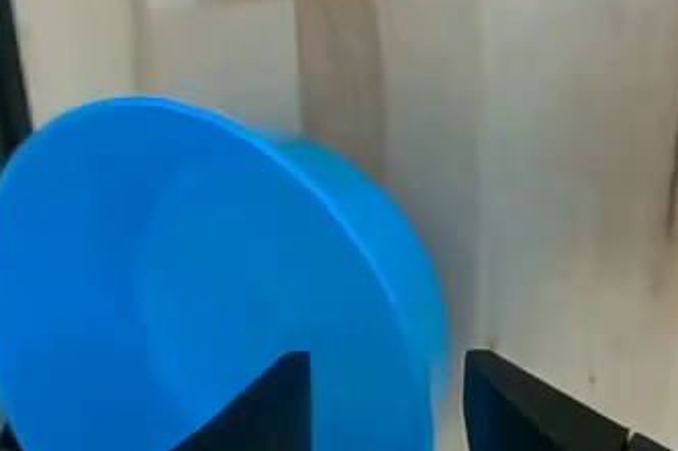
(1) left or right for the blue bowl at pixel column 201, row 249
Solution: left
(2) How far away along the pointing direction is the blue bowl from the gripper fingertips?
Solution: about 7.2 centimeters
